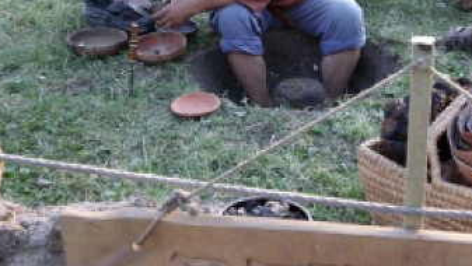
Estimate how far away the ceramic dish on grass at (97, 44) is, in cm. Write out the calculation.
Edges: (67, 42), (128, 42)
Actual size ~ 37.6 cm
Apparent size = 128 - 67 = 61 px
Focal length ~ 820 px
Depth = focal length * actual size / apparent size = 820 * 37.6 / 61 = 505.4 cm
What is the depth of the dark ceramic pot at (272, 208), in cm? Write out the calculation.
Edges: (222, 210), (310, 216)
Actual size ~ 31.7 cm
Apparent size = sqrt((310 - 222)**2 + (216 - 210)**2) = 88 px
Depth = focal length * actual size / apparent size = 820 * 31.7 / 88 = 295.4 cm
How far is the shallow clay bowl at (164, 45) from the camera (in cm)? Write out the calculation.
Edges: (134, 49), (187, 45)
Actual size ~ 31.9 cm
Apparent size = sqrt((187 - 134)**2 + (49 - 45)**2) = 53 px
Depth = focal length * actual size / apparent size = 820 * 31.9 / 53 = 493.5 cm
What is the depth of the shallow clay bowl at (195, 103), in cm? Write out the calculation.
Edges: (169, 109), (221, 102)
Actual size ~ 27.4 cm
Apparent size = sqrt((221 - 169)**2 + (109 - 102)**2) = 52 px
Depth = focal length * actual size / apparent size = 820 * 27.4 / 52 = 432.1 cm
